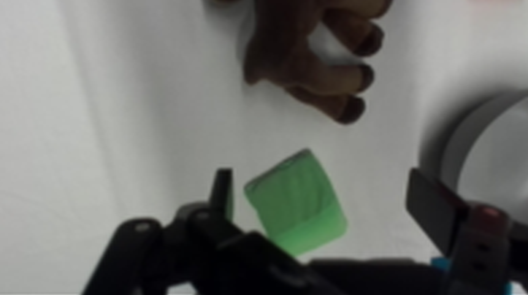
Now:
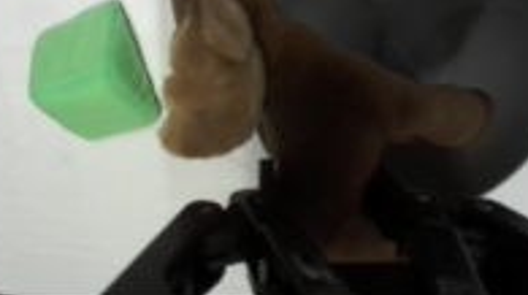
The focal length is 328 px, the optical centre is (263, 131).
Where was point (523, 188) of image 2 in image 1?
out of view
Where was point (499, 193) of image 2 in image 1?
out of view
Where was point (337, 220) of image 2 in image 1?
out of view
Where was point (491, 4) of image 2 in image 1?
out of view
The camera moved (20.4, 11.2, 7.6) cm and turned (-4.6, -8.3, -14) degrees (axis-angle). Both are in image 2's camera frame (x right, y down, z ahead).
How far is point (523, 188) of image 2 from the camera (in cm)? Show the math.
Match in image 1: out of view, so can't triangulate
Depth ≈ 25.8 cm
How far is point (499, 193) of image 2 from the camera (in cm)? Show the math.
Match in image 1: out of view, so can't triangulate
Depth ≈ 26.3 cm
